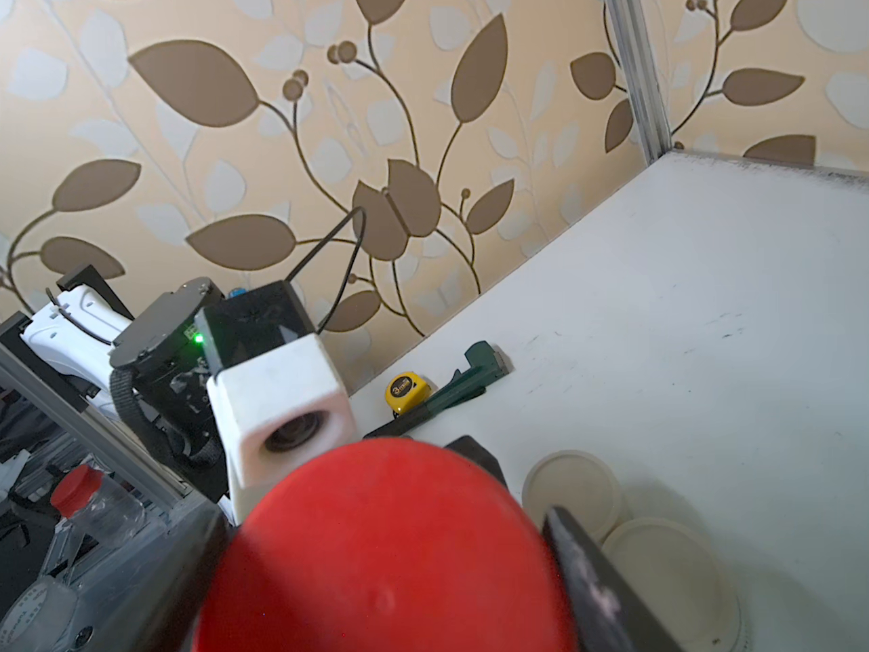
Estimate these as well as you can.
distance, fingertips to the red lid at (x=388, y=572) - 0.017 m.
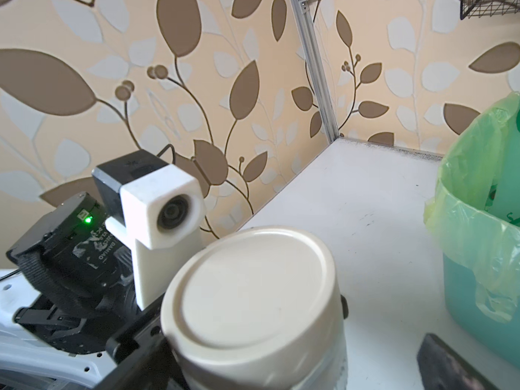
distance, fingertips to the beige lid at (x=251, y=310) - 0.022 m.
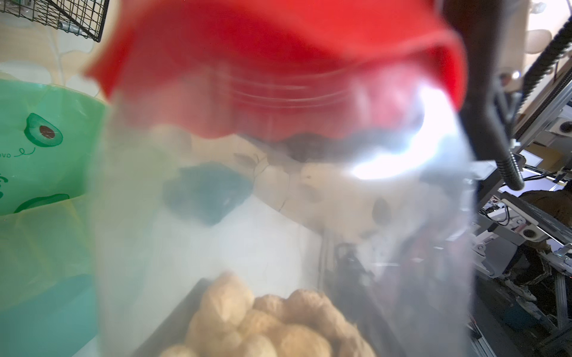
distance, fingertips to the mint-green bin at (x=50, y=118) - 0.379 m.
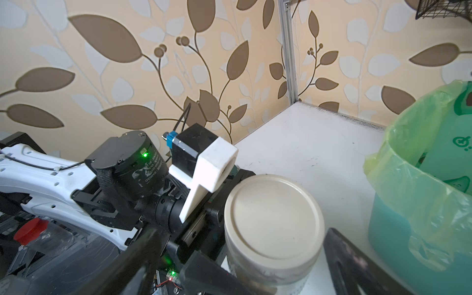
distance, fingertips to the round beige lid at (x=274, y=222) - 0.042 m.
